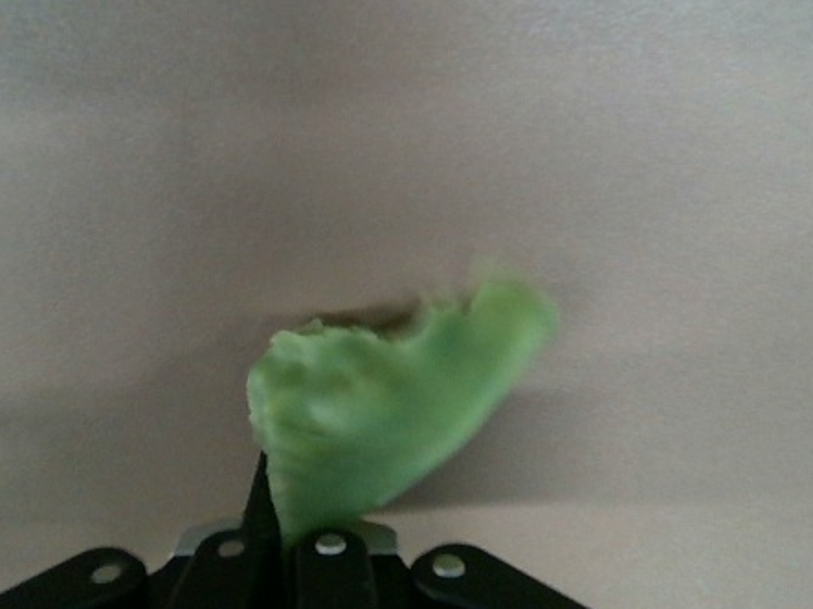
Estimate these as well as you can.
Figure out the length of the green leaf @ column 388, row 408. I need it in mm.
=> Approximately 60mm.
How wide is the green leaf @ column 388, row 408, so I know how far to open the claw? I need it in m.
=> I'd put it at 0.03m.
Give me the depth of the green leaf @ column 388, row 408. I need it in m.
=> About 0.13m.
